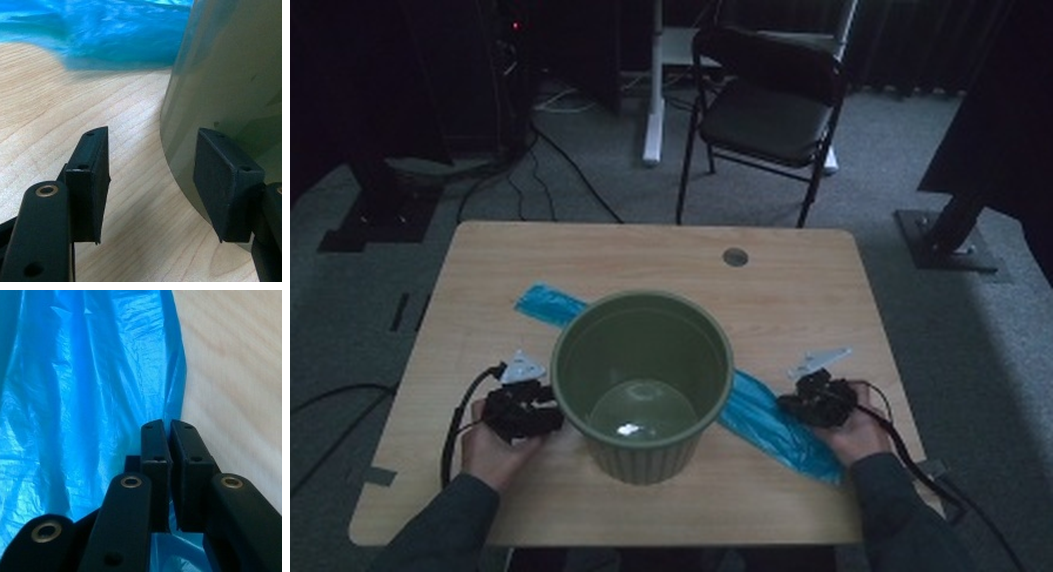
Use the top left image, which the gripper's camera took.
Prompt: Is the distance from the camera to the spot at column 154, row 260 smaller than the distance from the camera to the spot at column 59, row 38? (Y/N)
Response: Y

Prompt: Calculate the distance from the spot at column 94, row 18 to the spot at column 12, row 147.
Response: Estimated: 12.5 centimeters.

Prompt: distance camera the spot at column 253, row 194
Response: About 7.4 centimeters from the camera.

